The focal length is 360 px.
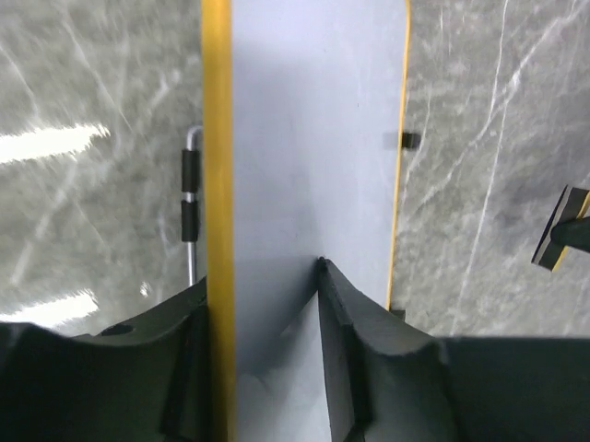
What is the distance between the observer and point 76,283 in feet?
0.702

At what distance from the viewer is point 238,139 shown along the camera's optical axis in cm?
9.1

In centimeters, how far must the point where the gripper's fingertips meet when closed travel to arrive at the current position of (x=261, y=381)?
4.9

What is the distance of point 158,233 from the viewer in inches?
9.01

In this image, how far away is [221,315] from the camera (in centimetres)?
9.4

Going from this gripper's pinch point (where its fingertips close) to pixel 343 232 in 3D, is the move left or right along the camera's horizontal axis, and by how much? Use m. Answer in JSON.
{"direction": "right", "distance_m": 0.030}

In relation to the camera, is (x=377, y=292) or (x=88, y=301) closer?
(x=88, y=301)

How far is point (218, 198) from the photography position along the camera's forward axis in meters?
0.089

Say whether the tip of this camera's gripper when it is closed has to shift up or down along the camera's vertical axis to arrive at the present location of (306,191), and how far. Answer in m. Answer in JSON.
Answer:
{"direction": "up", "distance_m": 0.029}

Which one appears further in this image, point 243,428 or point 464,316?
point 464,316

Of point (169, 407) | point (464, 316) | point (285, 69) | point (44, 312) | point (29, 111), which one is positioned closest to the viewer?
point (169, 407)

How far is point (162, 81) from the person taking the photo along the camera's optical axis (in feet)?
0.700

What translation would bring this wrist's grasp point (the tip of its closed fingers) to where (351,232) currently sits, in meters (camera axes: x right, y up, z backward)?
(0.036, 0.013, -0.039)

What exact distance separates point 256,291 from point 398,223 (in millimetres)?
230

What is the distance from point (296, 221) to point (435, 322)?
0.943 feet

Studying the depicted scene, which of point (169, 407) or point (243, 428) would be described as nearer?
point (169, 407)

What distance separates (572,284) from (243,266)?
20.26 inches

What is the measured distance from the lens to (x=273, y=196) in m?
0.110

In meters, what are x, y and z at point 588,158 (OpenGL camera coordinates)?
(0.345, 0.075, -0.417)

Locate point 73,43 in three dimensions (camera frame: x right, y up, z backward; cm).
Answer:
(-11.8, 9.7, -19.2)

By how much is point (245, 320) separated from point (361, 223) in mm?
117

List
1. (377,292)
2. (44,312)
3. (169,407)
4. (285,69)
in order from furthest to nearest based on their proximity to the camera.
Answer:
(377,292) → (44,312) → (285,69) → (169,407)

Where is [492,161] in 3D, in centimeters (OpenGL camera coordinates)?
(19.3, 6.0, -34.7)

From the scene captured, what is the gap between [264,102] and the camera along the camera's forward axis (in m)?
0.100

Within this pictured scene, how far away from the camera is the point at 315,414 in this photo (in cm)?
16.0

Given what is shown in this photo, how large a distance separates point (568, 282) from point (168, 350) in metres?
0.532

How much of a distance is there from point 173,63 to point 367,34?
0.372 feet
